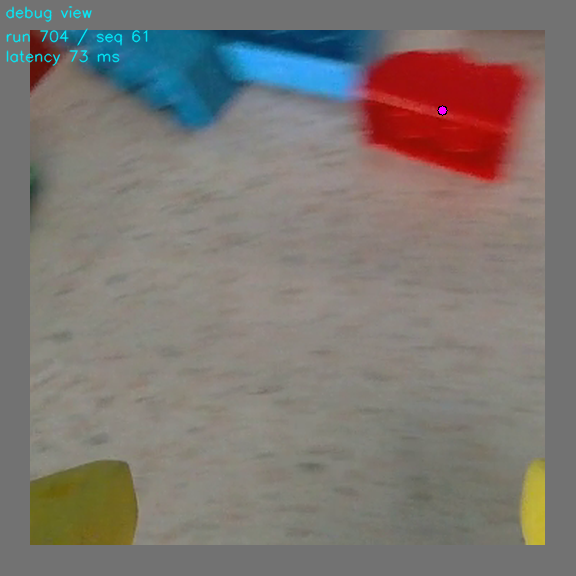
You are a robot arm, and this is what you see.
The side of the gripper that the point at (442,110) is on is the right.
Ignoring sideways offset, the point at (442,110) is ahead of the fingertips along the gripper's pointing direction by 9.3 cm.
